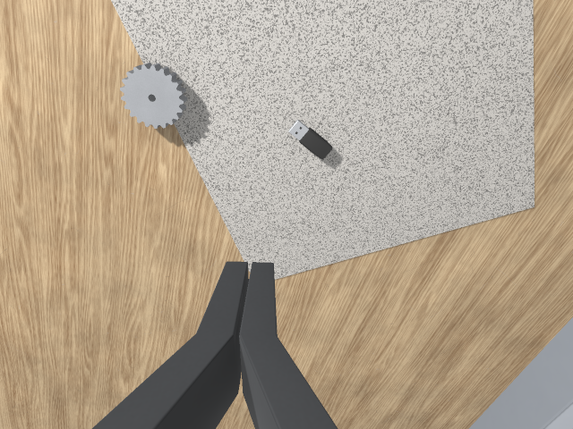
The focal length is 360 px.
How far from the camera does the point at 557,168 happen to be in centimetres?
31.6

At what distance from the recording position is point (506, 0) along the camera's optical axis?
251 millimetres

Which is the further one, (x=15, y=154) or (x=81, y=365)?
(x=81, y=365)

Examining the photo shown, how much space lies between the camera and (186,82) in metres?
0.28

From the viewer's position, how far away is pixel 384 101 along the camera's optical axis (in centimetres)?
28.5

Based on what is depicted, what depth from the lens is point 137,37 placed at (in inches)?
10.30

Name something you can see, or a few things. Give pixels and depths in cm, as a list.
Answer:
- gear (153, 95): 28.1 cm
- USB stick (311, 139): 29.1 cm

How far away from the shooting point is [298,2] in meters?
0.25

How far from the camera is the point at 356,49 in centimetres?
26.6

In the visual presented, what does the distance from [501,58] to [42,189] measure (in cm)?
40.0

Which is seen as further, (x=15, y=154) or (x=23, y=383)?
(x=23, y=383)

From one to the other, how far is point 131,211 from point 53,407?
350 millimetres

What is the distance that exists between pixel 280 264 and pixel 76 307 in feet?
0.77

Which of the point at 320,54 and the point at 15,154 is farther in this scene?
the point at 15,154

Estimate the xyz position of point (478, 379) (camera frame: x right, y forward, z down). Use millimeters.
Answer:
(248, 459, 214)

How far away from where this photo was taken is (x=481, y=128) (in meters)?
0.30

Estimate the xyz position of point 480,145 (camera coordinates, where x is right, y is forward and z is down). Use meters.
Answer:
(0.166, 0.304, -0.059)

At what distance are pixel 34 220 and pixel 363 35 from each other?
336mm
